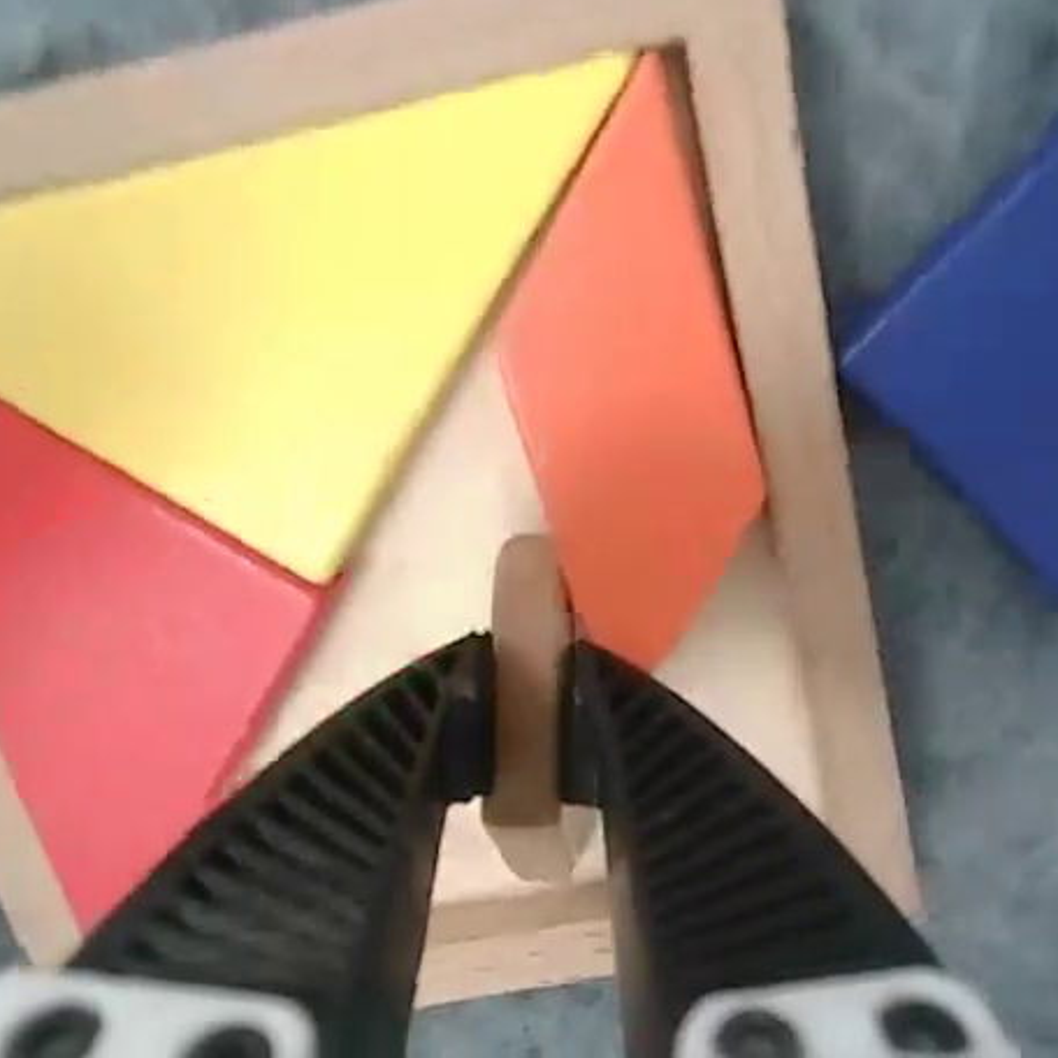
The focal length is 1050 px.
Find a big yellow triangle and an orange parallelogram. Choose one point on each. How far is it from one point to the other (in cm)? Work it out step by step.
Big yellow triangle: pixel (254, 293), depth ~ 11.9 cm
Orange parallelogram: pixel (634, 407), depth ~ 12.0 cm
Gap across the image ~ 4.5 cm
Depth gap = 12.0 - 11.9 = 0.1 cm
Distance = sqrt(gap across the image**2 + depth gap**2) = sqrt(4.5**2 + 0.1**2) = 4.5 cm
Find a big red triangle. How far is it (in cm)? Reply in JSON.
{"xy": [56, 641], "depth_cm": 13.3}
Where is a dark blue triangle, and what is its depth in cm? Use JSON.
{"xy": [1038, 388], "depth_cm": 11.7}
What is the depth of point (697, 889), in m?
0.087
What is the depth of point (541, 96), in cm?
11.1
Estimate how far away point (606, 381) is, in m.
0.119
